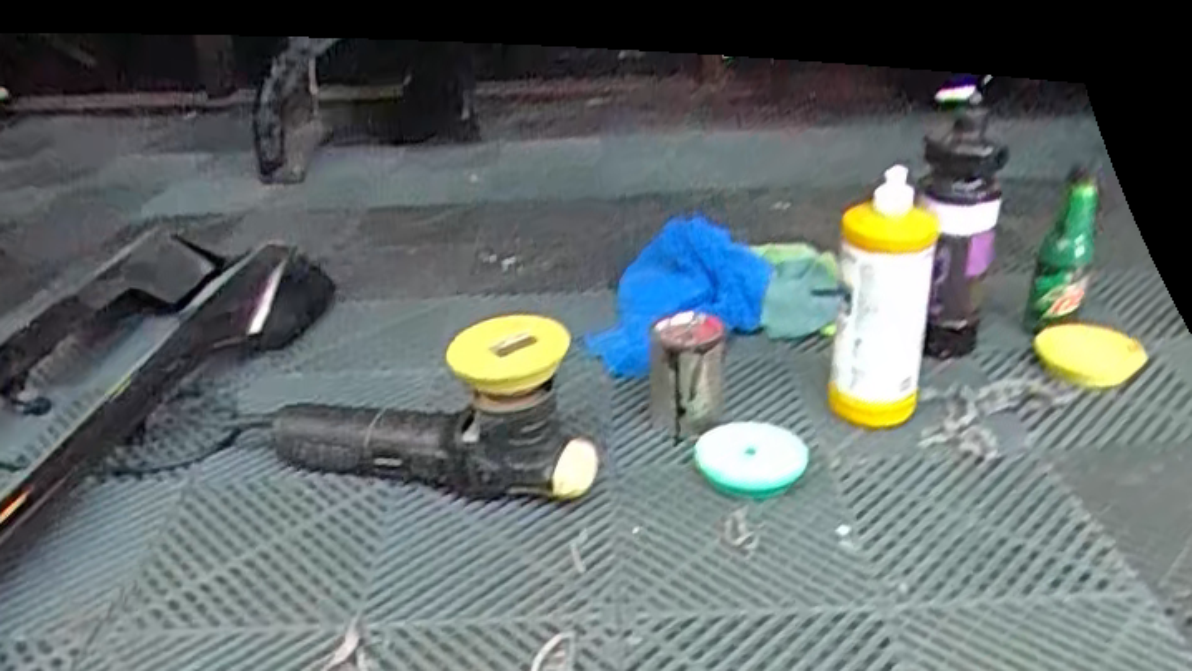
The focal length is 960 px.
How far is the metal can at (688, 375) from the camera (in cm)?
94.1
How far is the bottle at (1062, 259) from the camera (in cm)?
104.8
